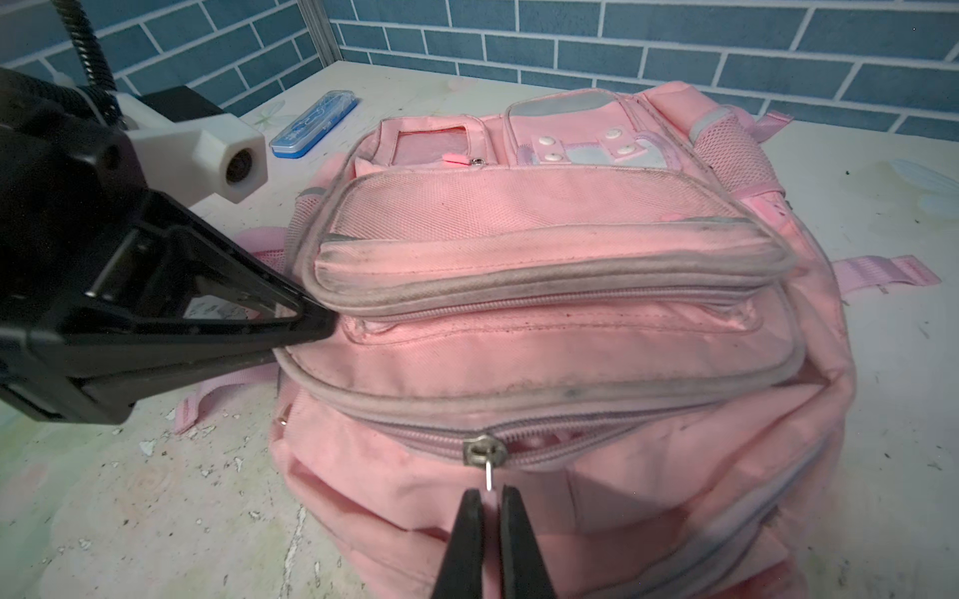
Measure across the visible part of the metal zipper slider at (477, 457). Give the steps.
Physical span ≈ 1.1 cm
Opposite edges: (463, 451), (496, 466)
Span in the image = √((496 − 463)² + (466 − 451)²) = 36 px
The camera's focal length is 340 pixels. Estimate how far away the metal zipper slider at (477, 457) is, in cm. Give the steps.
Depth = focal length × physical span ÷ span in the image = 340 × 1.1 ÷ 36 = 10.4 cm
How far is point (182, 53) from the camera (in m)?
0.532
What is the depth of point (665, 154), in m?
0.234
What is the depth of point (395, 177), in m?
0.196
